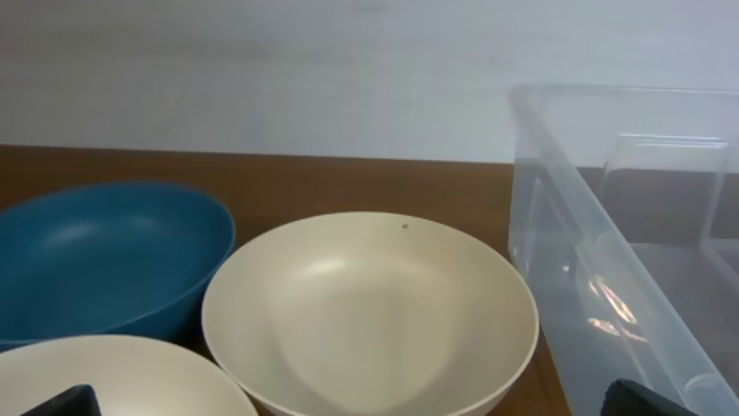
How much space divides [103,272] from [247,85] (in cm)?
27.7

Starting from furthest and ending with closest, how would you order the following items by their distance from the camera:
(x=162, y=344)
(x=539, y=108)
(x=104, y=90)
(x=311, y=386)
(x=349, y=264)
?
(x=104, y=90) > (x=349, y=264) > (x=539, y=108) > (x=311, y=386) > (x=162, y=344)

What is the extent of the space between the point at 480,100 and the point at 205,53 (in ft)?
1.02

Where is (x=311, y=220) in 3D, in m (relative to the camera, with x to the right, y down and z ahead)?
(-0.044, 0.009, 0.390)

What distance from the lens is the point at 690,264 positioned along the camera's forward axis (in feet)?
1.42

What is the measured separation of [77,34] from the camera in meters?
0.58

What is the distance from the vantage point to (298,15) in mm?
559

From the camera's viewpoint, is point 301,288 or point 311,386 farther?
point 301,288

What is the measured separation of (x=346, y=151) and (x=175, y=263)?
0.897 ft

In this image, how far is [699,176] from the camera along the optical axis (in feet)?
1.29

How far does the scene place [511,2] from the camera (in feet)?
1.78

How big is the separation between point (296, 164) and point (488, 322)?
34.5cm

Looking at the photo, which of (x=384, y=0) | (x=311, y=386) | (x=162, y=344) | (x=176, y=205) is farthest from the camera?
(x=384, y=0)

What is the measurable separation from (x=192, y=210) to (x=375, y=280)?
0.16 meters

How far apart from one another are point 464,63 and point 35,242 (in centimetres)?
44.7

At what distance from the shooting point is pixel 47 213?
1.386 feet

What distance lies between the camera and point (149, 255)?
42.6 centimetres

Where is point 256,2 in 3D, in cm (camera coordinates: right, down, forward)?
(-12.0, -21.7, 55.5)

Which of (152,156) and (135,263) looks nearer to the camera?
(135,263)

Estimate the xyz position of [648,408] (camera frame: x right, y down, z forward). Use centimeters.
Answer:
(4.4, 3.2, 8.1)

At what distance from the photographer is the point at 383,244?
1.331ft

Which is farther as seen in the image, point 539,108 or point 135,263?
point 135,263

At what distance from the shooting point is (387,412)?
29.4 cm
